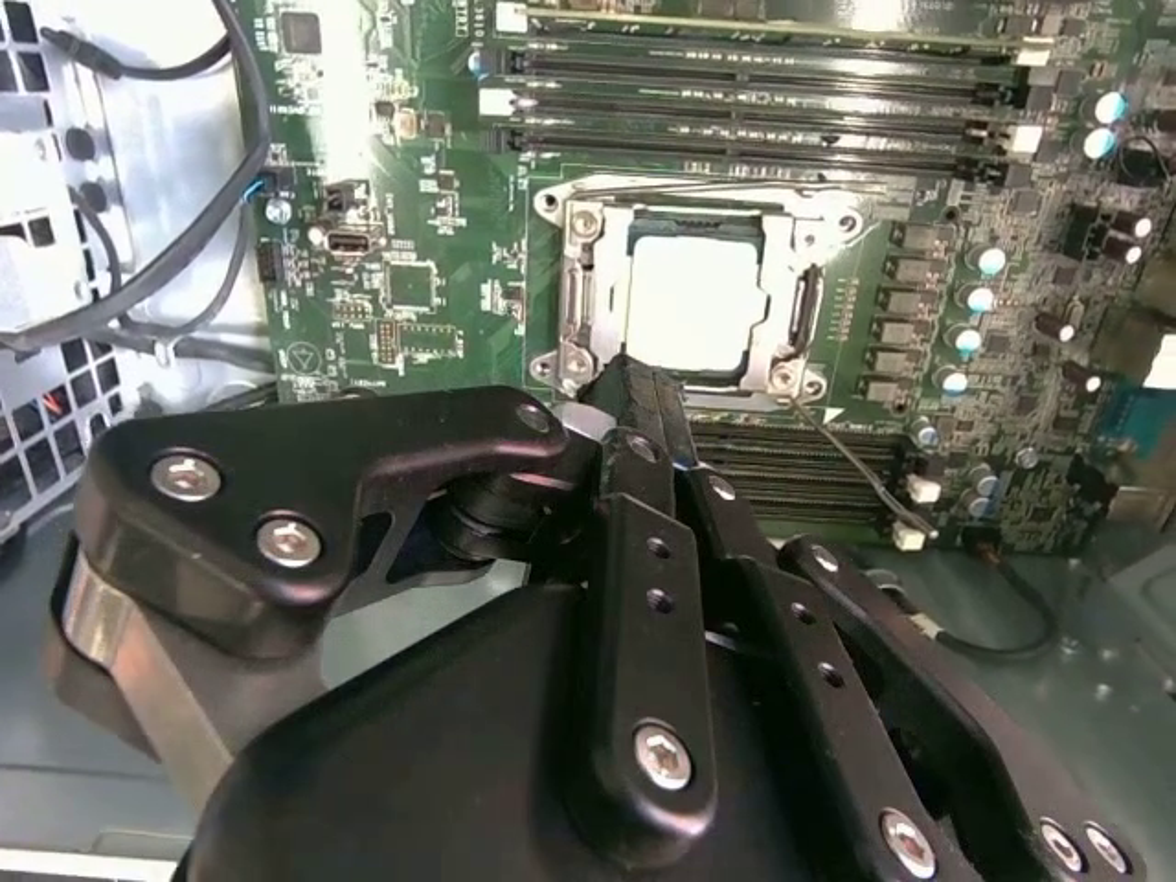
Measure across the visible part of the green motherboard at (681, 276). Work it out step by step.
Physical size ≈ 29.0 cm
Opposite edges: (261, 276), (1140, 276)
Size in pixels = 1140 − 261 = 879 px
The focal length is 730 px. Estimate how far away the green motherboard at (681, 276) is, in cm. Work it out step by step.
Depth = focal length × physical size / size in pixels = 730 × 29.0 / 879 = 24.1 cm
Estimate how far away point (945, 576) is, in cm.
27.2
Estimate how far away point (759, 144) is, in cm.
22.1
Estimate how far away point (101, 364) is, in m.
0.263
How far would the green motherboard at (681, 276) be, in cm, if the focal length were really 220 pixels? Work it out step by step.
Depth = focal length × physical size / size in pixels = 220 × 29.0 / 879 = 7.3 cm
